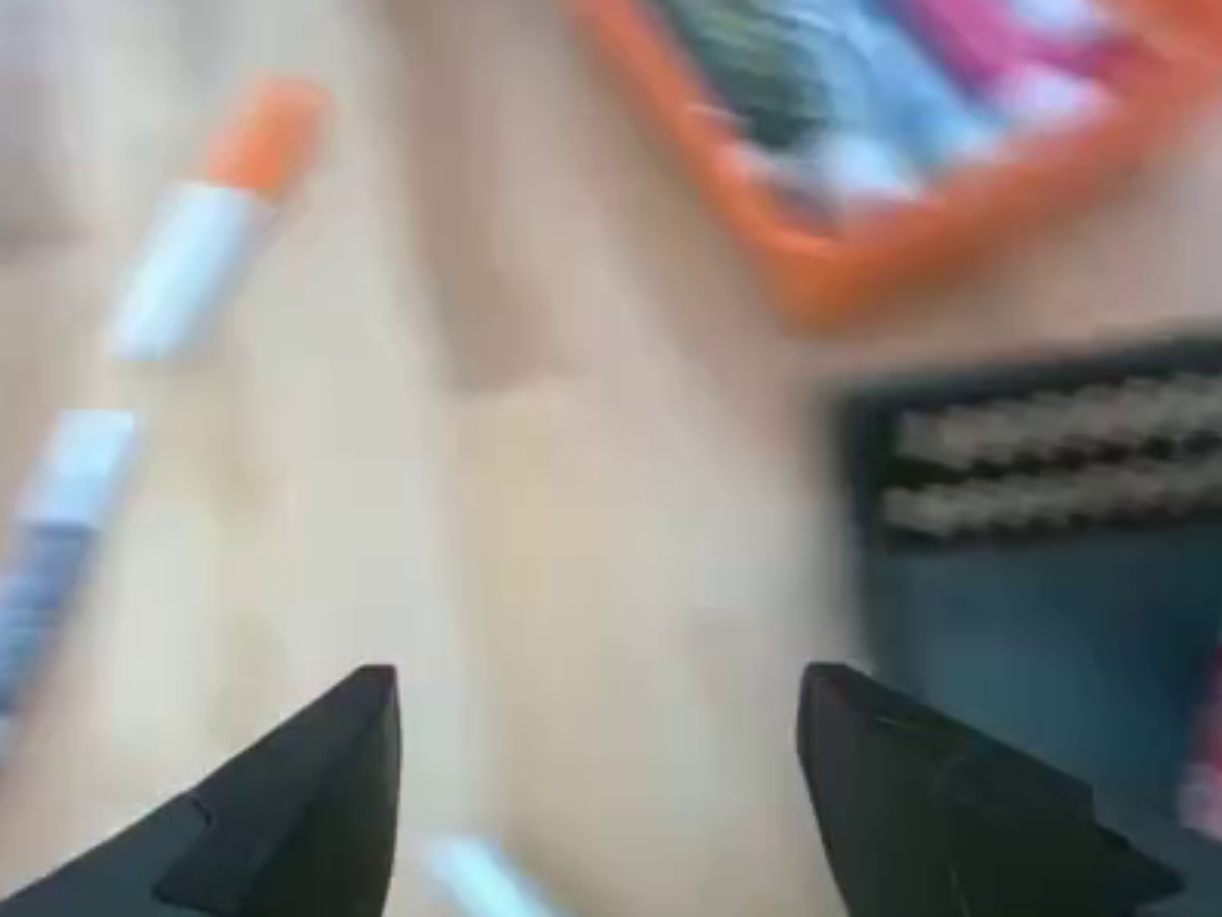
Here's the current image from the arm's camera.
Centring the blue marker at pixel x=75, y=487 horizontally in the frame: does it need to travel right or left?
right

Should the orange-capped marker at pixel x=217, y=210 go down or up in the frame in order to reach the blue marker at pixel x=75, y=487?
down

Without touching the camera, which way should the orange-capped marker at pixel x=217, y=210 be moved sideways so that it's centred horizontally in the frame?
right

